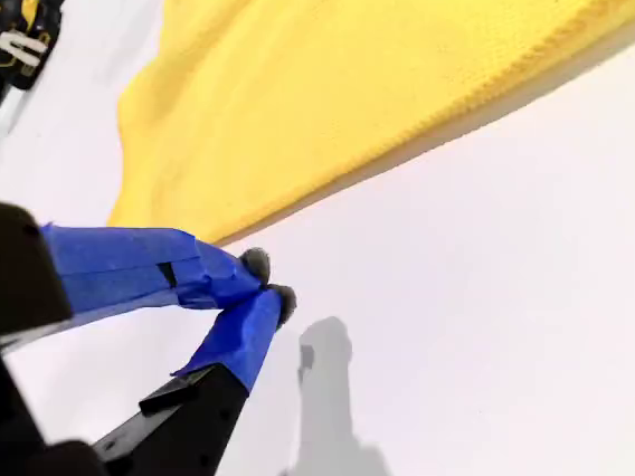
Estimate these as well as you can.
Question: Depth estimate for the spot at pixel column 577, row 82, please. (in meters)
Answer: 0.121 m.

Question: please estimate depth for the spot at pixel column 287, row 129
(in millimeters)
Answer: 200 mm.

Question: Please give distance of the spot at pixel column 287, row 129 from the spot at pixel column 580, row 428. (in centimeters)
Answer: 14.3 cm.

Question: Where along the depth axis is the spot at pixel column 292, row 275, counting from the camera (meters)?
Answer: 0.177 m.

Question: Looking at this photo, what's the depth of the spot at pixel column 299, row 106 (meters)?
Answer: 0.198 m.

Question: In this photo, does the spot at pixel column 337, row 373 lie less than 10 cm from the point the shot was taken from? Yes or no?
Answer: No.

